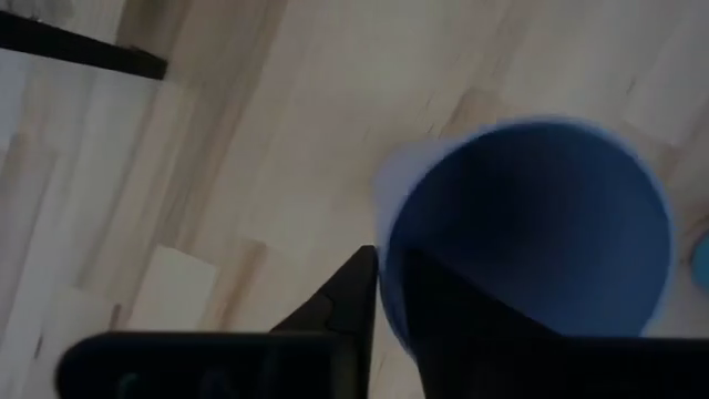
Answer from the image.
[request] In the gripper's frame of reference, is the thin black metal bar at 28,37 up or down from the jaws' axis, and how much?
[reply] Up: 66 mm.
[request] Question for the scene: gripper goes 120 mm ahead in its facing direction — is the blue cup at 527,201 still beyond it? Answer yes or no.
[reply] no
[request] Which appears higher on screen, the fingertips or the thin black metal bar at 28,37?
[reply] The thin black metal bar at 28,37.
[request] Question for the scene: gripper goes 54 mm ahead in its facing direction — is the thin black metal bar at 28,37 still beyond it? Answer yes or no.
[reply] no
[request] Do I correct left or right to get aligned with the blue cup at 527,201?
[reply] Right.
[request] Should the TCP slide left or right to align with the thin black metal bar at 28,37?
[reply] Left.
